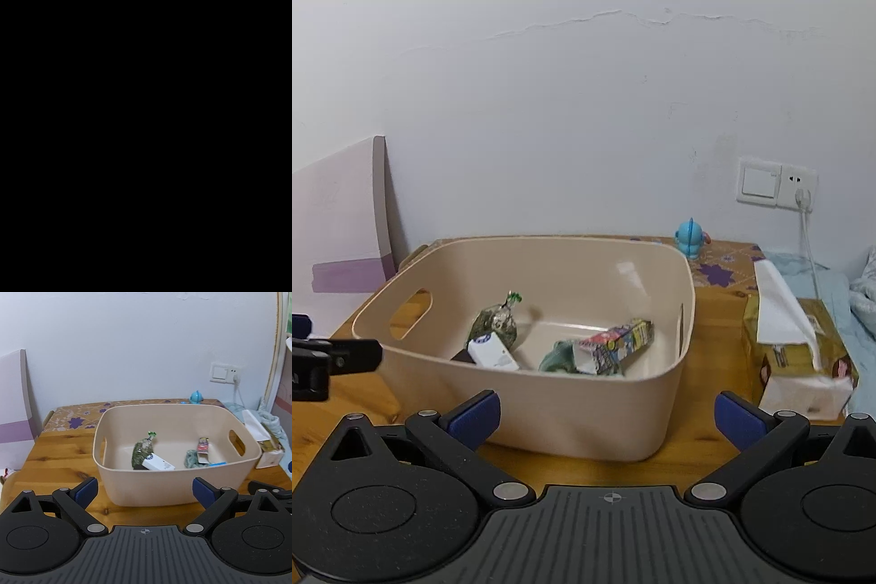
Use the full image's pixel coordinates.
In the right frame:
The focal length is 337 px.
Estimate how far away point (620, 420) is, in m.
0.216
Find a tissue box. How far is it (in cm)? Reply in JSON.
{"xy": [802, 359], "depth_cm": 27.0}
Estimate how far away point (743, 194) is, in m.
0.597
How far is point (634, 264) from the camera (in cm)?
36.3
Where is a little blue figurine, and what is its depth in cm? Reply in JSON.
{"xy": [690, 237], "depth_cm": 55.6}
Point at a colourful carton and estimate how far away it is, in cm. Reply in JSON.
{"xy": [615, 344], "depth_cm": 32.9}
